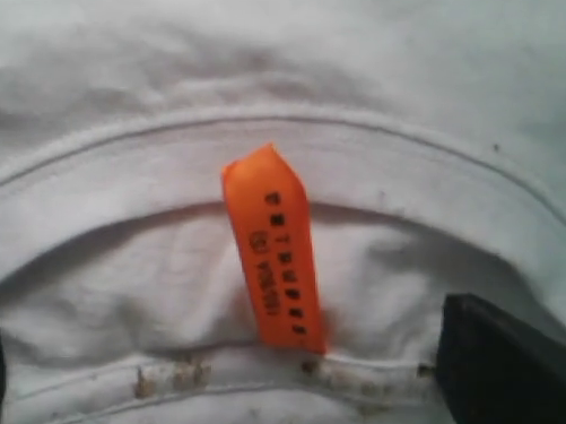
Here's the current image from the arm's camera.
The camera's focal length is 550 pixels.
To grasp the orange neck tag seen at (277, 253), the gripper must open about 1.4 centimetres.
The depth of the collar seen at (193, 377) is 12.4 centimetres.
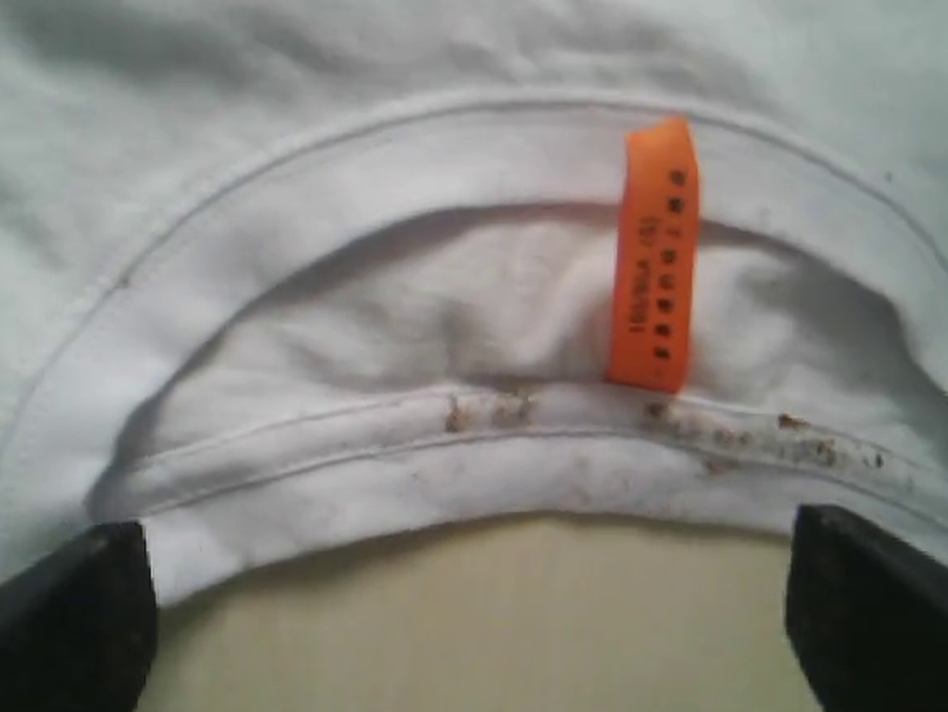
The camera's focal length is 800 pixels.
The depth of the tag seen at (658, 255) is 13.0 centimetres.
